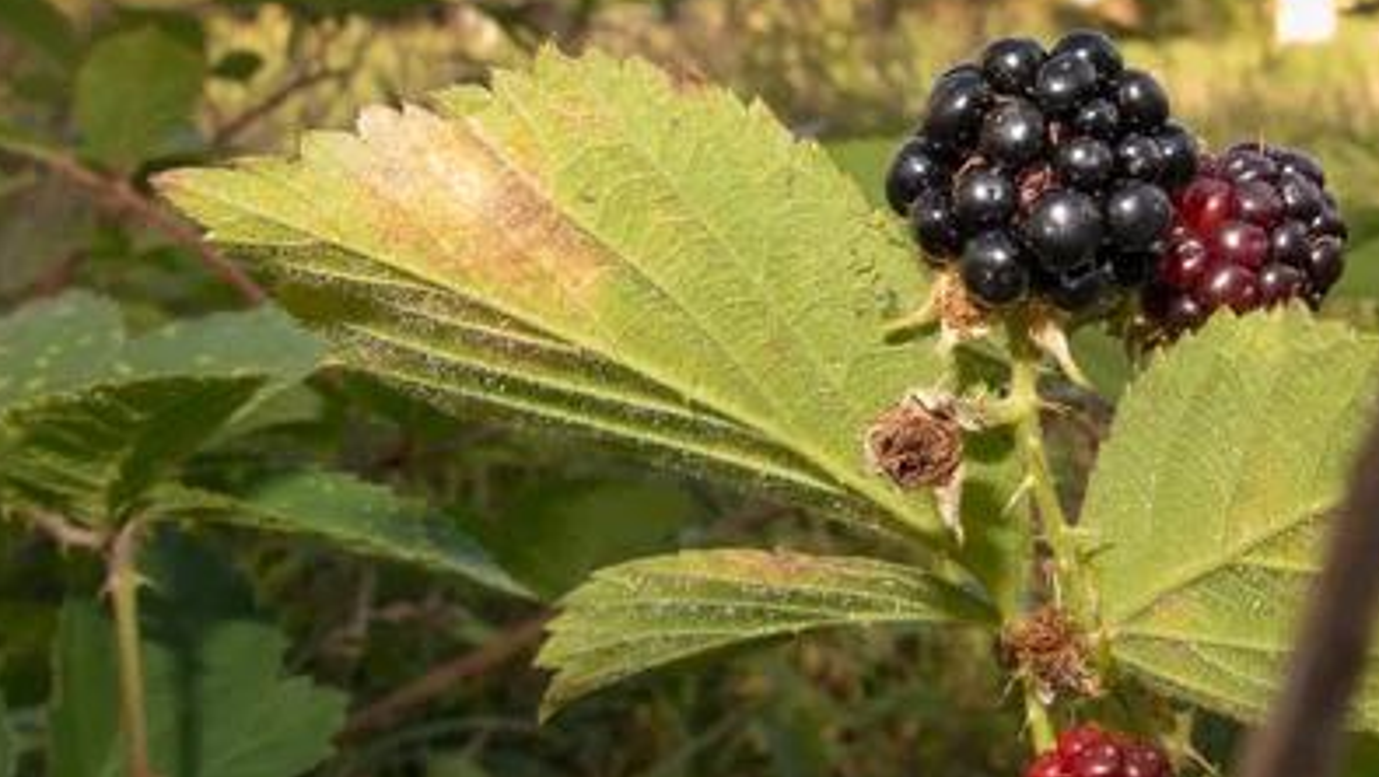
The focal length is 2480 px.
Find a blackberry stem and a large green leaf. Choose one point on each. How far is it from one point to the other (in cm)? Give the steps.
Blackberry stem: pixel (1041, 474), depth: about 15.6 cm
Large green leaf: pixel (603, 271), depth: about 16.3 cm
Offset in the image plane: about 3.1 cm
Depth offset = 16.3 - 15.6 = 0.7 cm
Distance = sqrt(offset in the image plane^2 + depth offset^2) = sqrt(3.1^2 + 0.7^2) = 3.2 cm
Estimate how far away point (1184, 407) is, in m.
0.161
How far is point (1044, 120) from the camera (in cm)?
17.7
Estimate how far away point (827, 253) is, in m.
0.167
